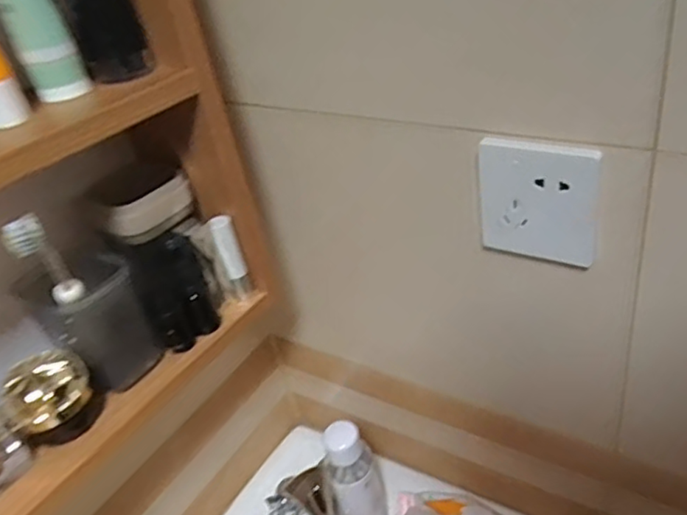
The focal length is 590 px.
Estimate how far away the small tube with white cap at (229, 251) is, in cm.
48.2
